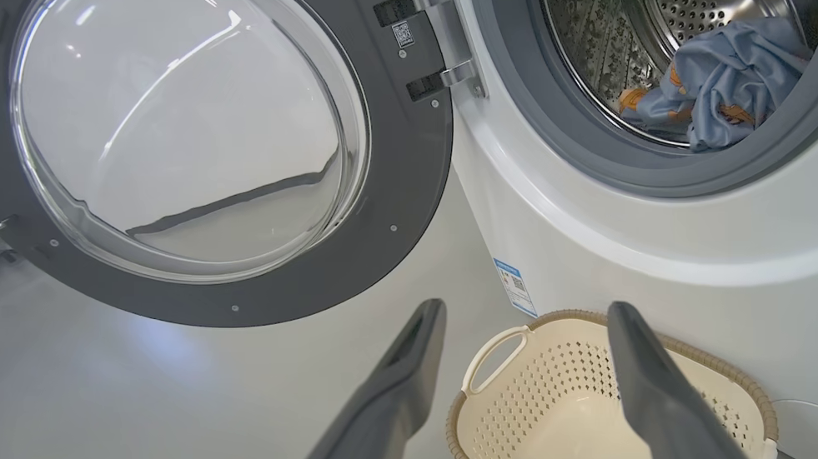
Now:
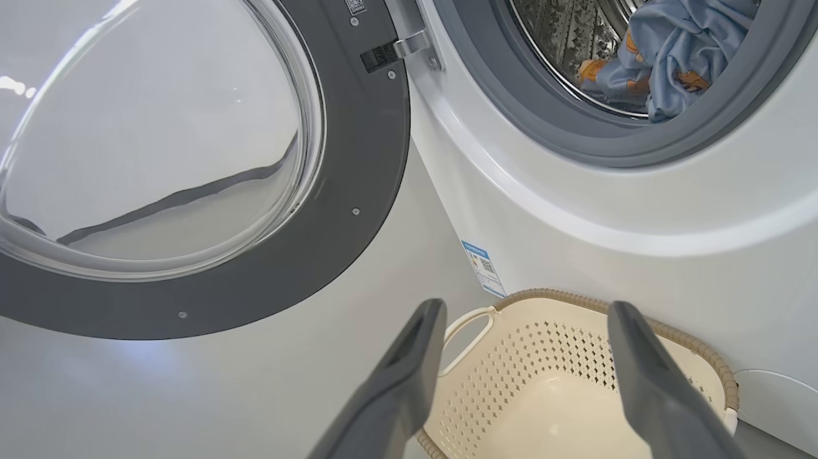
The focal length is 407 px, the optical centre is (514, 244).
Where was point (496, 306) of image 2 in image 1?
[530, 325]
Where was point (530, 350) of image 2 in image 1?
[561, 369]
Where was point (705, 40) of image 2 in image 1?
[750, 76]
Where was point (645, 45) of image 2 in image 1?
[689, 78]
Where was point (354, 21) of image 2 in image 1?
[402, 53]
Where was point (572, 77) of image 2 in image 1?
[610, 104]
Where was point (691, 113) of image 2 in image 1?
[740, 149]
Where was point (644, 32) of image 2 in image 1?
[688, 67]
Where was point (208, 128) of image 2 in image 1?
[264, 151]
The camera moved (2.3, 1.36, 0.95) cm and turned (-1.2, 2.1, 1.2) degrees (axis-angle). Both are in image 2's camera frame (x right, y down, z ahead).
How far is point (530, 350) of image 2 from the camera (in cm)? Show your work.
Same point in image 1: (561, 369)
Lens distortion: small
Corrected for the turn = (561, 369) rotated by (1.2, -2.1, -1.2) degrees = (548, 358)
Parallax in x = 548 − 530 = 18 px
Pixels from centre = 548 − 514 = 34 px
Depth = (focal length × move right − pixels from centre × move ahead) ÷ parallax = (407 × 2.3 − 34 × 0.95) ÷ 18 = (936.1 − 32.3) ÷ 18 = 903.8 ÷ 18 = 50.2 cm
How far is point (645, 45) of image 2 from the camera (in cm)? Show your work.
Same point in image 1: (689, 78)
Lens distortion: small
Corrected for the turn = (689, 78) rotated by (1.2, -2.1, -1.2) degrees = (669, 67)
Parallax in x = 669 − 645 = 24 px
Pixels from centre = 669 − 514 = 155 px
Depth = (focal length × move right − pixels from centre × move ahead) ÷ parallax = (407 × 2.3 − 155 × 0.95) ÷ 24 = (936.1 − 147.25) ÷ 24 = 788.85 ÷ 24 = 32.9 cm
